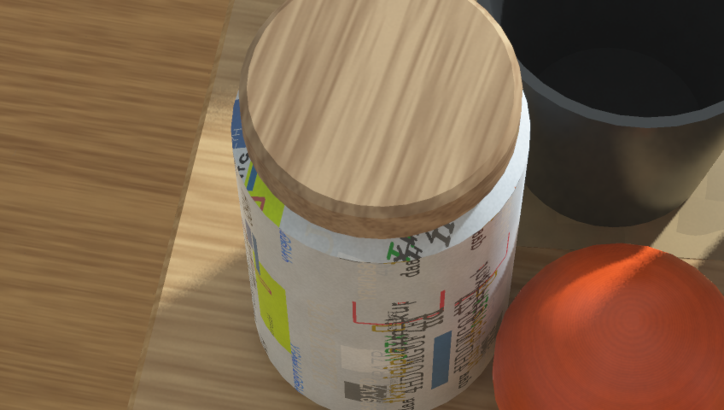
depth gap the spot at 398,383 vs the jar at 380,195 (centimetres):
8
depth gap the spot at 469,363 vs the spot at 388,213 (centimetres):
10
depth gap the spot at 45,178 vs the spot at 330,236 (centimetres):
106
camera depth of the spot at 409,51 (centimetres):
51
